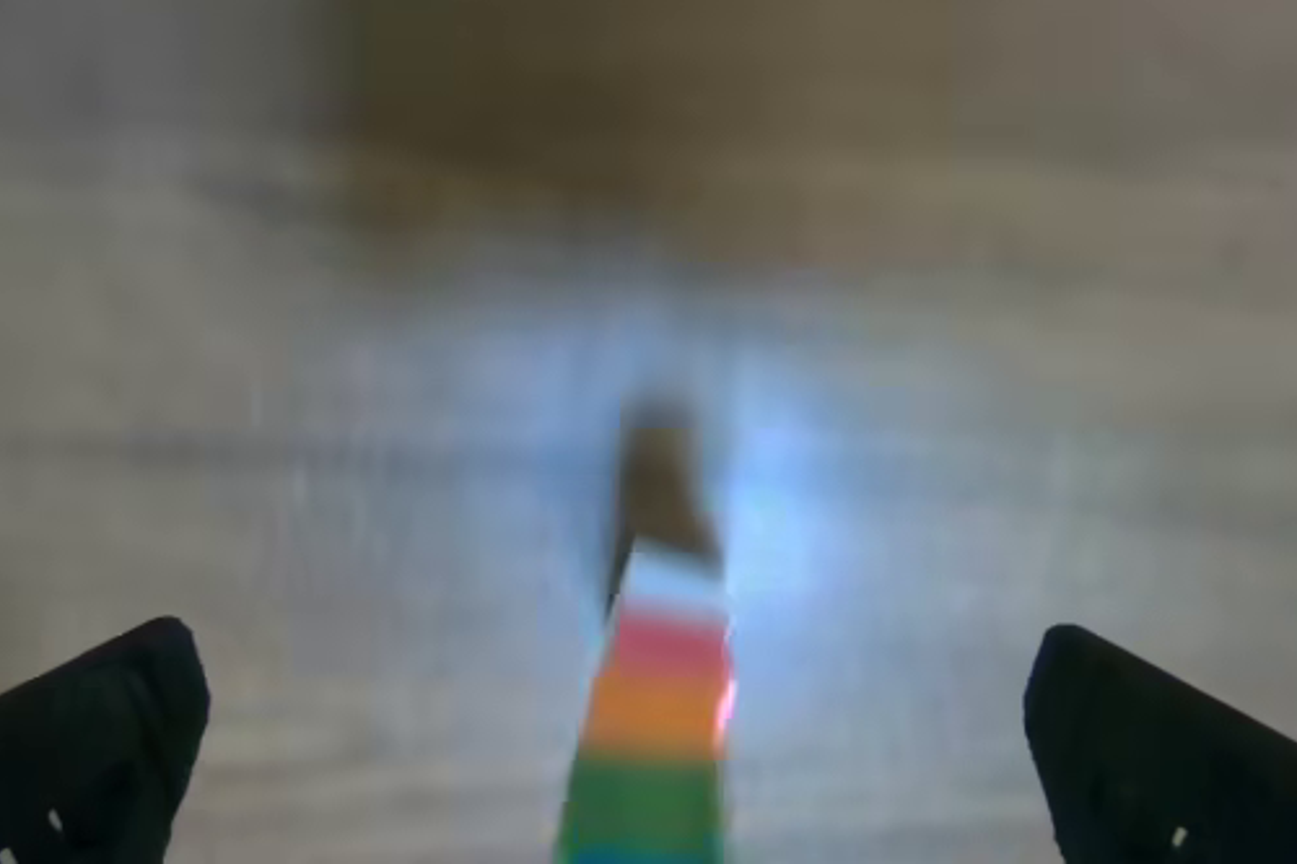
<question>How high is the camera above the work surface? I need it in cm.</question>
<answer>20.0 centimeters</answer>
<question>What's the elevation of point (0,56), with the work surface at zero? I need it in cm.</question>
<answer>0.0 centimeters</answer>
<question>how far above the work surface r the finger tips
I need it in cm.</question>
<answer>11.3 centimeters</answer>
